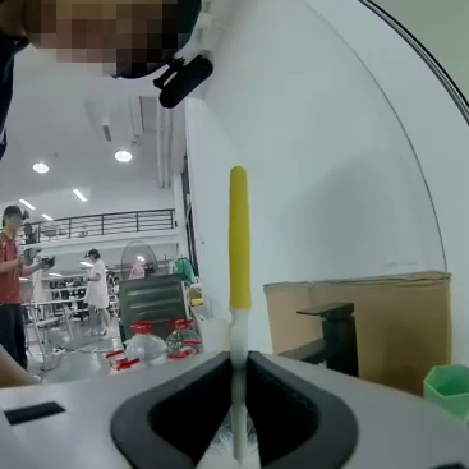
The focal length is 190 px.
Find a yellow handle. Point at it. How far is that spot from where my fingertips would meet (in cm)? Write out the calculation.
Where the fingertips would meet: pixel (232, 348), depth ≈ 10.7 cm
Yellow handle: pixel (239, 208), depth ≈ 10.6 cm
Forward = object depth − fingertip depth = 10.6 − 10.7 = -0.1 cm
Right of the fingertips ≈ 0.4 cm
Down from the fingertips ≈ -8.0 cm
Distance = √(forward² + right² + down²) = √((-0.1)² + 0.4² + (-8.0)²) = 8.0 cm
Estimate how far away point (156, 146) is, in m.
4.93
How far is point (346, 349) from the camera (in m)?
0.28
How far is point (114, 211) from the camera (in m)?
5.55
